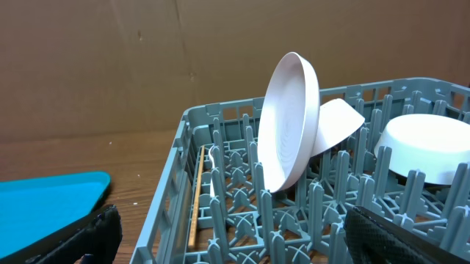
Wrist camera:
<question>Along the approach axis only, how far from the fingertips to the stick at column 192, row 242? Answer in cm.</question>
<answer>~12.1 centimetres</answer>
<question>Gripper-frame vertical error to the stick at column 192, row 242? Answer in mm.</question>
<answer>156 millimetres down</answer>
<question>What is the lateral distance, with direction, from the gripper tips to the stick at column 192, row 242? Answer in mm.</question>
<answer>47 millimetres to the left</answer>
